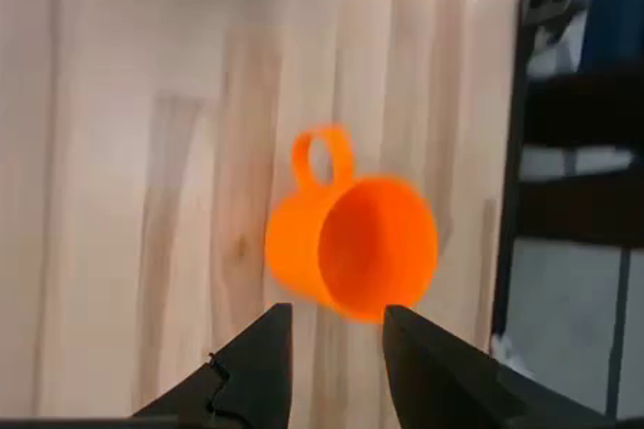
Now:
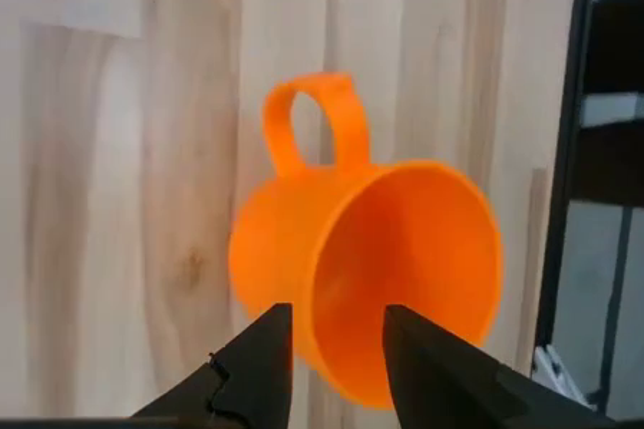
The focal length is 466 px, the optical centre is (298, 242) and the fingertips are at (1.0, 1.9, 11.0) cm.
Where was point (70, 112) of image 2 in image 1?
[175, 149]
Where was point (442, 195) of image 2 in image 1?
[394, 201]
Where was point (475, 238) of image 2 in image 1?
[418, 231]
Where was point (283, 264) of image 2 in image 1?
[297, 250]
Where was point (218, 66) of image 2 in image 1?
[263, 121]
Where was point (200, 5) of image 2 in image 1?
[254, 82]
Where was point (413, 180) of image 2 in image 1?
[375, 189]
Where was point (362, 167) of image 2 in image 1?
[349, 179]
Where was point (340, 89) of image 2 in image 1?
[337, 134]
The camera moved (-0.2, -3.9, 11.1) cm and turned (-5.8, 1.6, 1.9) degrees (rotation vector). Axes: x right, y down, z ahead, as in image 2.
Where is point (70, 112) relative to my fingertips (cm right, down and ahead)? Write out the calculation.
In image 1: (175, 149)
Lens distortion: small
Corrected for the turn = (175, 149) rotated by (5.8, -1.6, -1.9) degrees = (154, 102)
Shift in x = 154 − 70 = 84 px
Pixels from centre = 154 − 298 = -144 px
Depth = (focal length × move right − pixels from centre × move ahead) / shift = (466 × (-0.2) − (-144) × 11.1) / 84 = (-93.2 − (-1598.4)) / 84 = 1505.2 / 84 = 17.9 cm
Right of the camera = (x − centre x) × depth / focal length = (70 − 298) × 17.9 / 466 = -8.8 cm
Down from the camera = (y − centre y) × depth / focal length = (112 − 242) × 17.9 / 466 = -5.0 cm
Offset = (right, down, depth) − fingertips = (-8.8, -5.0, 17.9) − (1.0, 1.9, 11.0) = (-9.8, -6.9, 6.9) cm
Between the fingers? no
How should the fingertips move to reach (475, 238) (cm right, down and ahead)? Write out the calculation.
In image 1: (418, 231)
Lens distortion: small
Corrected for the turn = (418, 231) rotated by (5.8, -1.6, -1.9) degrees = (404, 180)
Shift in x = 404 − 475 = -71 px
Pixels from centre = 404 − 298 = 106 px
Depth = (focal length × move right − pixels from centre × move ahead) / shift = (466 × (-0.2) − 106 × 11.1) / (-71) = (-93.2 − 1176.6) / (-71) = -1269.8 / (-71) = 17.9 cm
Right of the camera = (x − centre x) × depth / focal length = (475 − 298) × 17.9 / 466 = 6.8 cm
Down from the camera = (y − centre y) × depth / focal length = (238 − 242) × 17.9 / 466 = -0.2 cm
Offset = (right, down, depth) − fingertips = (6.8, -0.2, 17.9) − (1.0, 1.9, 11.0) = (5.8, -2.1, 6.9) cm
Between the fingers? no
